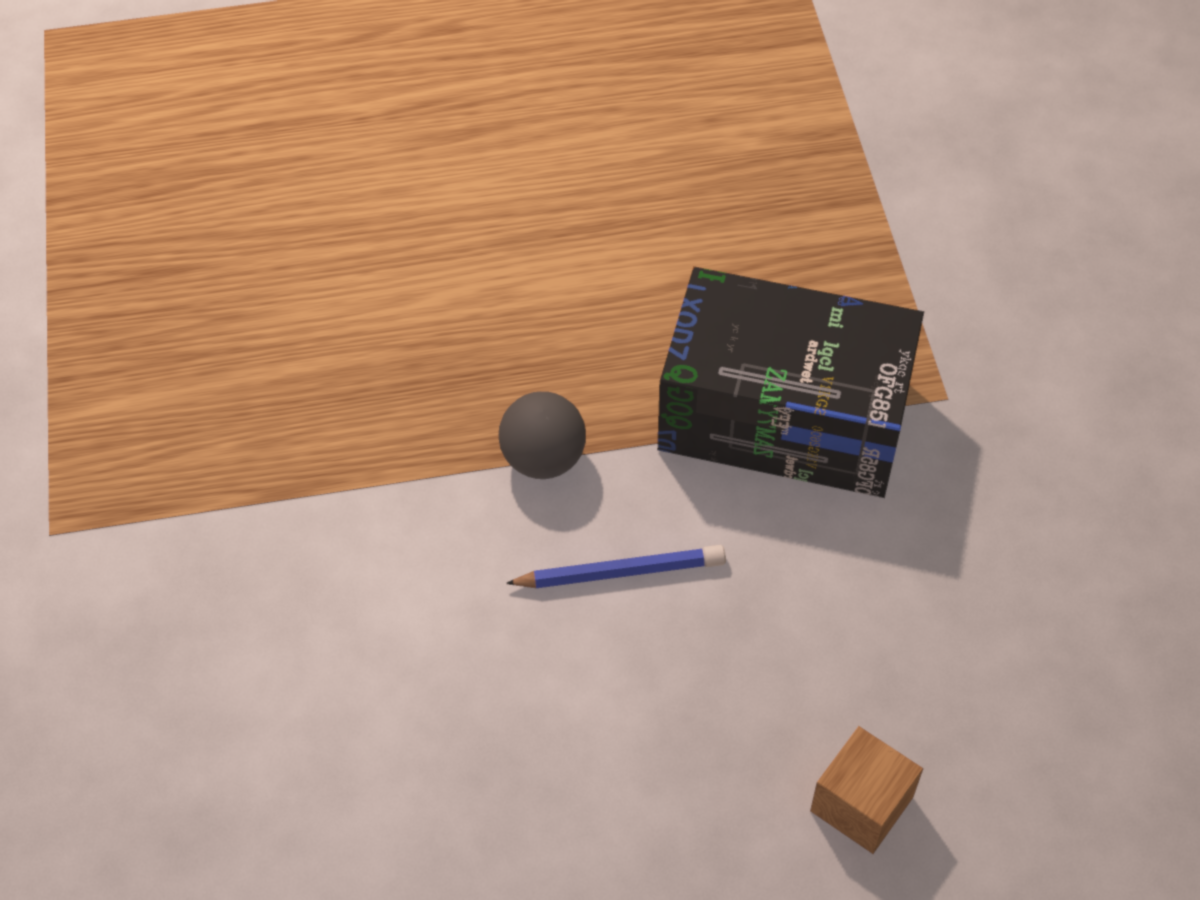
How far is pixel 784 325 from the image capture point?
0.871m

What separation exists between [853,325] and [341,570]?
272 mm

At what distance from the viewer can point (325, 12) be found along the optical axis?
3.535ft

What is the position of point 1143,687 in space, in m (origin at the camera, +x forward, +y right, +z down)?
(0.832, 0.249, 0.109)

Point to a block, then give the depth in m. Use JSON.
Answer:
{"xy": [865, 789], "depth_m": 0.771}

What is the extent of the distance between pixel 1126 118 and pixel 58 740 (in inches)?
26.02

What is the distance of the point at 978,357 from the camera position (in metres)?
0.935

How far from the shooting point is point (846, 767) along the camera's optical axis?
777 millimetres

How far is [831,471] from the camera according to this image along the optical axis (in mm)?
880

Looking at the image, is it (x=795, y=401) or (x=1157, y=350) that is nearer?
(x=795, y=401)

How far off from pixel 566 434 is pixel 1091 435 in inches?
10.43

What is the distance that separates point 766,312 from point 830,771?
227 mm

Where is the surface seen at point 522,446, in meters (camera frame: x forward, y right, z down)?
(0.866, -0.037, -0.002)

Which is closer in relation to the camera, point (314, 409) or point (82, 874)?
point (82, 874)

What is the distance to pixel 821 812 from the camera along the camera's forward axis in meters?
0.793

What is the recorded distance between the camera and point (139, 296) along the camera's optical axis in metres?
0.961

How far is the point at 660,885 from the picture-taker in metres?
0.783

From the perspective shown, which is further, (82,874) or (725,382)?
(725,382)

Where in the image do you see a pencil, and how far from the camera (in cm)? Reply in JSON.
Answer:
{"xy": [622, 567], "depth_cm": 85.9}
